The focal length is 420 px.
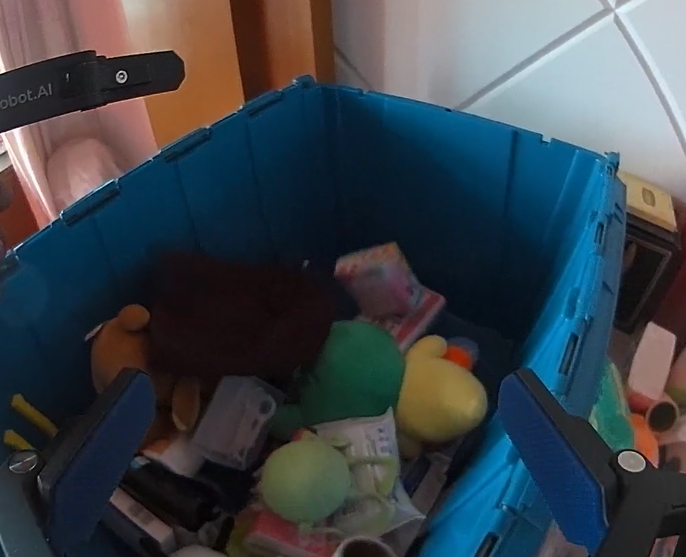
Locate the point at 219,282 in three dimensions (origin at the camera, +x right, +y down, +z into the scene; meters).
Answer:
(-0.113, 0.005, 0.376)

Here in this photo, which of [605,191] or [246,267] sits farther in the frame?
[246,267]

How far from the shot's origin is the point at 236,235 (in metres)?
0.48

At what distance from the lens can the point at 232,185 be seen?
17.89 inches

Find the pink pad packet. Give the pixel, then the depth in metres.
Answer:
(381, 278), 0.526 metres

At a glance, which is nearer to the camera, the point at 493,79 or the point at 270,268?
the point at 270,268

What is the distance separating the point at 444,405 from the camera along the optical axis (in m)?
0.33

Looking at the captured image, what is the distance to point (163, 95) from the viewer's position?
727mm

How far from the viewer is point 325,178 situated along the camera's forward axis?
1.924ft

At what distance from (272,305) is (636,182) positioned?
561 millimetres

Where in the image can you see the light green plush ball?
(309,476)

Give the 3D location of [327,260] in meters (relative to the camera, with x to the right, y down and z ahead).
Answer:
(-0.024, -0.029, 0.666)

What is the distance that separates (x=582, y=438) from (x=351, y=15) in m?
0.71

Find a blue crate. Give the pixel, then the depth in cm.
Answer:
(405, 166), 51.4 cm

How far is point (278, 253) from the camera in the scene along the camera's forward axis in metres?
0.56

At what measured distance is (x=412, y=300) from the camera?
551 mm

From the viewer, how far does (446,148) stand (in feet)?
1.53

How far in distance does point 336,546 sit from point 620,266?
0.979 ft

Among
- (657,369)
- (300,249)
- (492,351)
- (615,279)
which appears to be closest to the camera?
(615,279)

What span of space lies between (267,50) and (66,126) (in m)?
0.93
